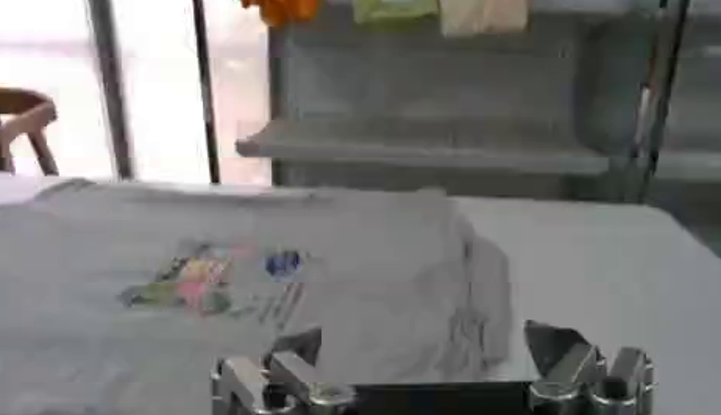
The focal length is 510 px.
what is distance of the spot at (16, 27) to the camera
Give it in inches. 77.5
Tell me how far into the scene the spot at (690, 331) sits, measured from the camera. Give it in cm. 39.0
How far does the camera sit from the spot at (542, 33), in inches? 56.7
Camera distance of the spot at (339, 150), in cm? 124.4
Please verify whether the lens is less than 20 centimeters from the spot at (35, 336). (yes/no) no
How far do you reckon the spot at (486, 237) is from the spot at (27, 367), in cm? 42.4
